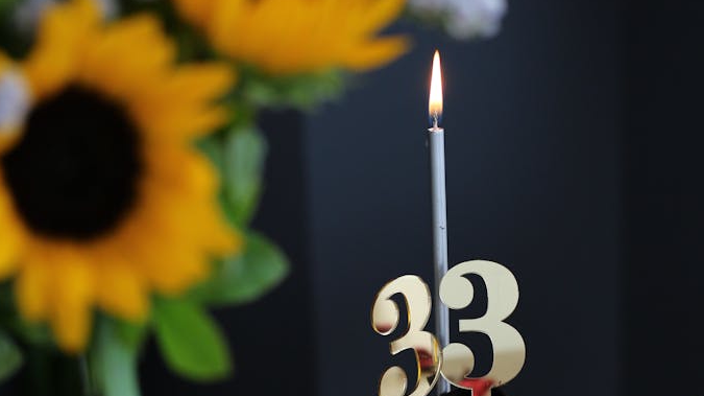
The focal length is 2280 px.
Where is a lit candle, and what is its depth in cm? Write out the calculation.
Pixel: (439, 203)
Edge pixels: (436, 52), (441, 390)
Size in pixels = √((441 − 436)² + (390 − 52)²) = 338 px
Real size ≈ 15.6 cm
Depth = focal length × real size ÷ size in pixels = 2280 × 15.6 ÷ 338 = 105.2 cm
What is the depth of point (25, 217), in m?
0.763
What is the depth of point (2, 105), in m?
0.740
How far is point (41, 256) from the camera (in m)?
0.759
